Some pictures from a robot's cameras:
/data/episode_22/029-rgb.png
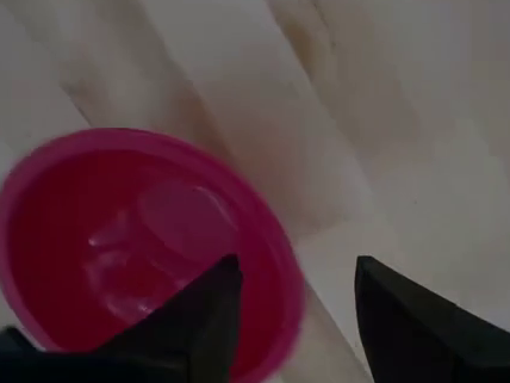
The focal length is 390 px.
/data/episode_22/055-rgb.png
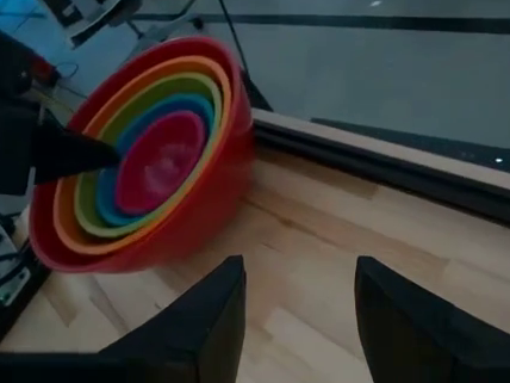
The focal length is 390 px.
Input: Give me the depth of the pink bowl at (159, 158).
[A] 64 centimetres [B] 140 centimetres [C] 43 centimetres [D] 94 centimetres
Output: [C]
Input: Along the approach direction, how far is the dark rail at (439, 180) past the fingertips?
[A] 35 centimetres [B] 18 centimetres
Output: [B]
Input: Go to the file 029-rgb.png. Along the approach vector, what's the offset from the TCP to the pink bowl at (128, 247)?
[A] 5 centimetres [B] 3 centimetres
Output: [A]
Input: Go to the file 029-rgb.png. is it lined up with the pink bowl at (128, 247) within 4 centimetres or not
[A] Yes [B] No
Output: [B]
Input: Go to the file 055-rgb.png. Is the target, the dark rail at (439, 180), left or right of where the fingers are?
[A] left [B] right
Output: [B]
